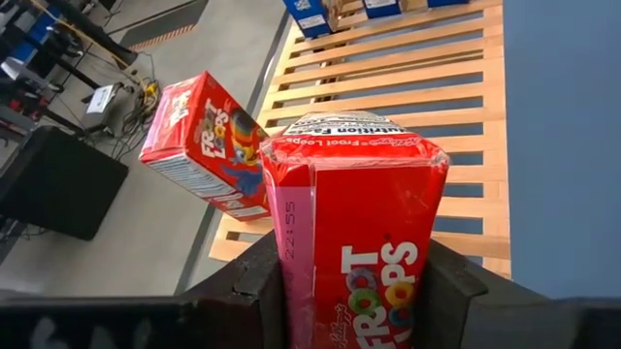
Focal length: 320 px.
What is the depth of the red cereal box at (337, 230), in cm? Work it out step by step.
Real size ≈ 3.6 cm
Opposite edges: (274, 230), (431, 230)
Size in pixels = 431 − 274 = 157 px
Depth = focal length × real size / size in pixels = 320 × 3.6 / 157 = 7.3 cm
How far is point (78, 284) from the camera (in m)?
2.063
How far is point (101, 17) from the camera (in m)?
4.400
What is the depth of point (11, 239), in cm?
227.3
